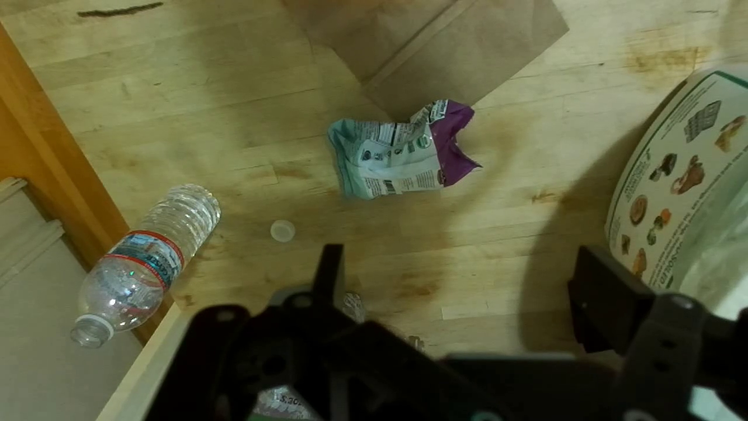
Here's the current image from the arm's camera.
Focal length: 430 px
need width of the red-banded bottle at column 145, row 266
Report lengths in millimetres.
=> 59 millimetres.
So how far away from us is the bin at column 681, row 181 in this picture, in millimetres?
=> 330 millimetres.
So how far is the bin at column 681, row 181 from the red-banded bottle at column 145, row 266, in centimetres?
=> 43.9 centimetres.
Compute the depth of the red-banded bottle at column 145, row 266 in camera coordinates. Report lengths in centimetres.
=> 36.7 centimetres.
